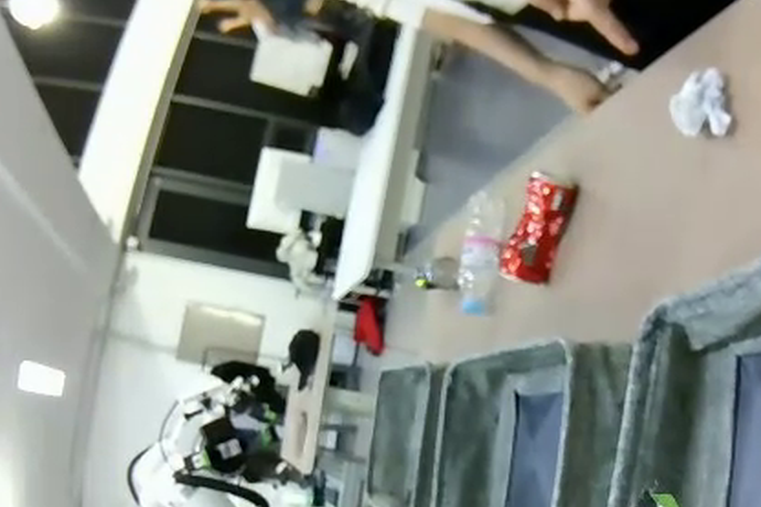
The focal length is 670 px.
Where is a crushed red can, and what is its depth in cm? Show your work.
Position in the image: (529, 253)
Endpoints: (519, 281), (556, 180)
Size in the image = √((556 − 519)² + (281 − 180)²) = 108 px
Physical size ≈ 12.1 cm
Distance from the camera = focal length × physical size ÷ size in the image = 670 × 12.1 ÷ 108 = 75.1 cm
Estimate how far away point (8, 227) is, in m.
3.131
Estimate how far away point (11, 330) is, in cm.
342.9
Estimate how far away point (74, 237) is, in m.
4.379
